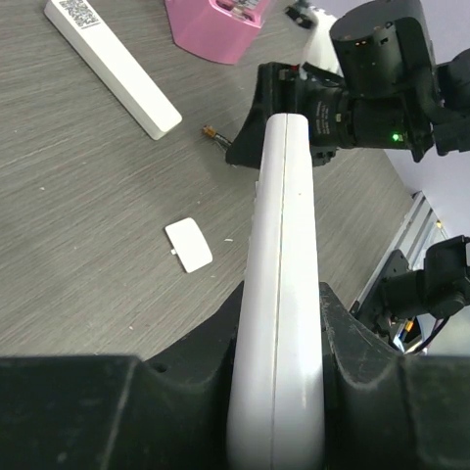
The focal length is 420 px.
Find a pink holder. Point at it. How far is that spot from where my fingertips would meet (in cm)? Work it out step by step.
Where the fingertips would meet: at (279, 288), depth ≈ 14.9 cm
Pink holder: at (214, 29), depth ≈ 48.4 cm
Ahead = object depth − fingertip depth = 48.4 − 14.9 = 33.5 cm
Right of the fingertips ≈ -8.2 cm
Down from the fingertips ≈ -25.6 cm
Total distance = √(ahead² + right² + down²) = √(33.5² + (-8.2)² + (-25.6)²) = 43.0 cm
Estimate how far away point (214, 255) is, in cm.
43.5
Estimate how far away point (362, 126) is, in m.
0.37
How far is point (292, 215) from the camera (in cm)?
11.0
